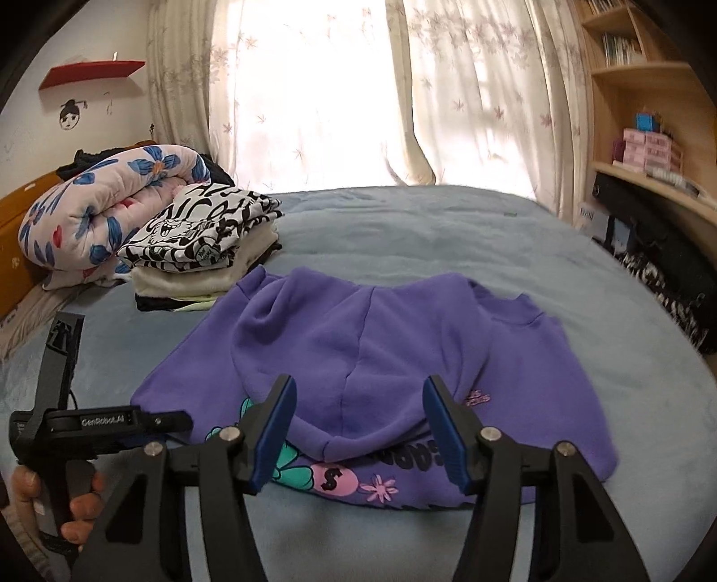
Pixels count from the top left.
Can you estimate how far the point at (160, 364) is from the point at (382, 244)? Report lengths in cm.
48.3 centimetres.
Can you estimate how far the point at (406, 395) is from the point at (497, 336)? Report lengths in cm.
16.0 centimetres.
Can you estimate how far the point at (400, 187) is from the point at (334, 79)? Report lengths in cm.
60.5 centimetres.
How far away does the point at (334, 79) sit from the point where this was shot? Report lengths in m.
0.899 metres.
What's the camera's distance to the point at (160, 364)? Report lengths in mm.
275 millimetres.
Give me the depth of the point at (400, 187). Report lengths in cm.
110.6 centimetres.
